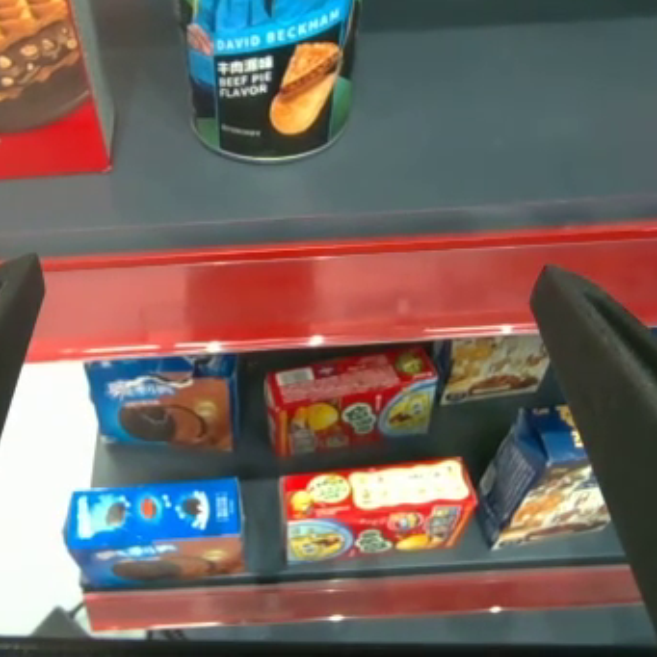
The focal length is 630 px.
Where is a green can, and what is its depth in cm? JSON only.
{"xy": [268, 14], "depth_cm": 20.4}
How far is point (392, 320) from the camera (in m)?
0.235
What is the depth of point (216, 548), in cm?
47.6
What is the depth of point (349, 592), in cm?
51.0
